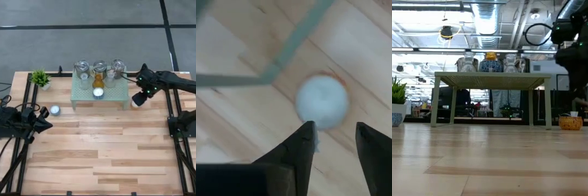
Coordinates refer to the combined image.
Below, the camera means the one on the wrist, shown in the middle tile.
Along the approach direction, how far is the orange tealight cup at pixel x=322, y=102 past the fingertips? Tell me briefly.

Something like 7.4cm.

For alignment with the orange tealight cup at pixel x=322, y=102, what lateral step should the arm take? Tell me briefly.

0.6cm left, approximately.

